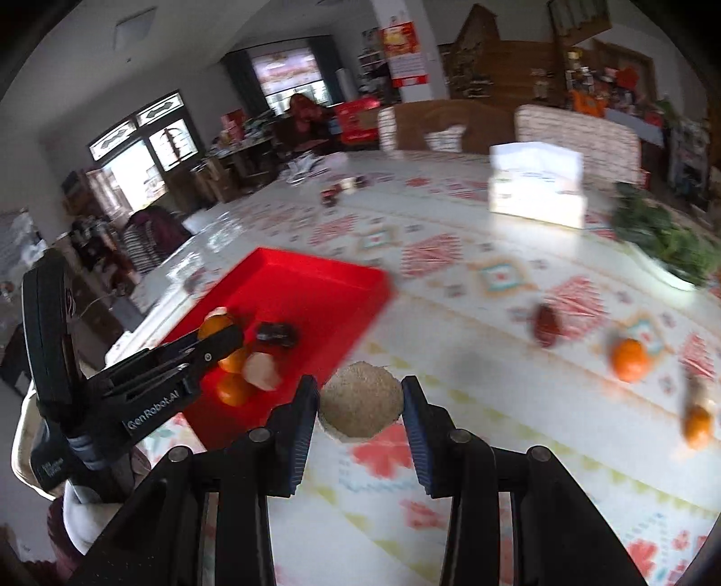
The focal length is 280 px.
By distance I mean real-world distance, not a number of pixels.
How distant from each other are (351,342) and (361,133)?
2.721 m

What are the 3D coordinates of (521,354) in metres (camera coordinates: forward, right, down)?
(0.199, 0.138, 0.035)

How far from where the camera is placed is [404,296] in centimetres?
28.3

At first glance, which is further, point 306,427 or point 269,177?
point 269,177

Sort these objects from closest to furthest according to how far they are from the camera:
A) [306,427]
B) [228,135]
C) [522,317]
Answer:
[306,427] < [522,317] < [228,135]

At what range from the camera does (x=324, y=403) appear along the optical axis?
4.07 inches

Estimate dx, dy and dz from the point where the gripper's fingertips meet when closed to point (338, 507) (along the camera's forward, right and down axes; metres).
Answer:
(0.029, -0.014, 0.100)

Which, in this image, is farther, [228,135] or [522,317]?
[228,135]

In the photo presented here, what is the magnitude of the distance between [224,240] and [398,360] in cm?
51.0

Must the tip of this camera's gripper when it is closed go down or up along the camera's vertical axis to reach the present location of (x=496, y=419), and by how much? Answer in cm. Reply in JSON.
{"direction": "down", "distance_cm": 4.2}

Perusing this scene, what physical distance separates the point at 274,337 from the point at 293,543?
18.9cm

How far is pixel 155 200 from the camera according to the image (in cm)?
350.7

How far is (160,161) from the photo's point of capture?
3.352 meters

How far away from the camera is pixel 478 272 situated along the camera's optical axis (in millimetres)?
278

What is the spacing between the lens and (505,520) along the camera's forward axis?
4.71 inches

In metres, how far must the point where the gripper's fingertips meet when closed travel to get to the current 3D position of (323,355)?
0.093

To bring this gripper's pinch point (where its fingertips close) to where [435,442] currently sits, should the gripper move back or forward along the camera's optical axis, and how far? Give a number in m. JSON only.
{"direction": "back", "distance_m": 0.059}

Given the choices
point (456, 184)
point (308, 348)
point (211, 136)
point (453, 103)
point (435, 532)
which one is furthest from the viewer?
point (211, 136)

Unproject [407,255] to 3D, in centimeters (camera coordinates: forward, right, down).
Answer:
(33.0, 6.3, -6.9)

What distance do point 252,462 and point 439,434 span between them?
0.053 metres

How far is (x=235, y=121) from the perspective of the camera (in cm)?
307.2

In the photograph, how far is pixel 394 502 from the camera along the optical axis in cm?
15.2

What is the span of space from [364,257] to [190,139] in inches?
208.01

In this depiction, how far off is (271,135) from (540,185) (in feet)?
11.604

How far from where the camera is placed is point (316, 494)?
168 millimetres

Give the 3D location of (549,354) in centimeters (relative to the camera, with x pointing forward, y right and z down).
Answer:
(18.9, 16.2, 3.6)

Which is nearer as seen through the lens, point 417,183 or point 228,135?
point 417,183
